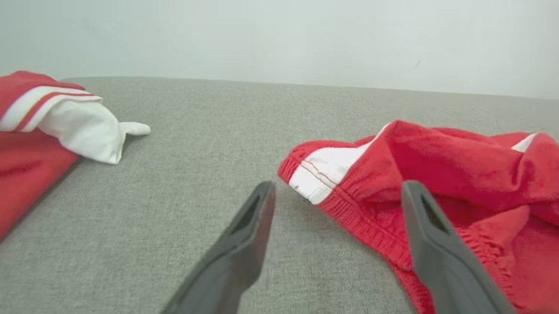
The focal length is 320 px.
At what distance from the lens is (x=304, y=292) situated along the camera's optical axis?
0.170 m

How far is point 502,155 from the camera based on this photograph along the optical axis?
0.177 metres

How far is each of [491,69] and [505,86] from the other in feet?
0.193

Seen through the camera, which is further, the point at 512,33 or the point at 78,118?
the point at 512,33

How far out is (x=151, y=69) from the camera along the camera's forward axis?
22.80 inches

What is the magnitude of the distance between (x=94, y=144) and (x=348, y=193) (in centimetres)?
18.4

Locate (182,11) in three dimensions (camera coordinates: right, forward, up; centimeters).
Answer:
(-15.2, 53.4, 23.2)

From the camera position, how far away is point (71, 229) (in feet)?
0.669

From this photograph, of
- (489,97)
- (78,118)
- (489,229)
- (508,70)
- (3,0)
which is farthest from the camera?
(508,70)

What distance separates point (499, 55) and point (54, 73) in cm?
81.2

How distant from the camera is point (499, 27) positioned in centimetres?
55.0

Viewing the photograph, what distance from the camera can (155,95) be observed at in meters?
0.366

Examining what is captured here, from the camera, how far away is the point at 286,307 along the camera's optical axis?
16.4 centimetres

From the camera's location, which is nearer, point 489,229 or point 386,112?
point 489,229

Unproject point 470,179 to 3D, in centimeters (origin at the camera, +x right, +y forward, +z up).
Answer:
(11.6, 17.8, -1.4)

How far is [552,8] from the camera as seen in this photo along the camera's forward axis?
0.531m

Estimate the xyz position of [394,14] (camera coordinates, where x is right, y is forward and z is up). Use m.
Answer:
(0.202, 0.539, 0.254)

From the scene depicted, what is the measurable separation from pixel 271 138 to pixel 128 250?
140mm

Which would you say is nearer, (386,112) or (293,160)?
(293,160)

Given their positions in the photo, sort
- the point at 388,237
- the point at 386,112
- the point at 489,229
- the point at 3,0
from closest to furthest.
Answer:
1. the point at 489,229
2. the point at 388,237
3. the point at 386,112
4. the point at 3,0

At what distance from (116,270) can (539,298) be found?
215 millimetres

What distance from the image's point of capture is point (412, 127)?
180mm

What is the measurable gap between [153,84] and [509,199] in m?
0.379
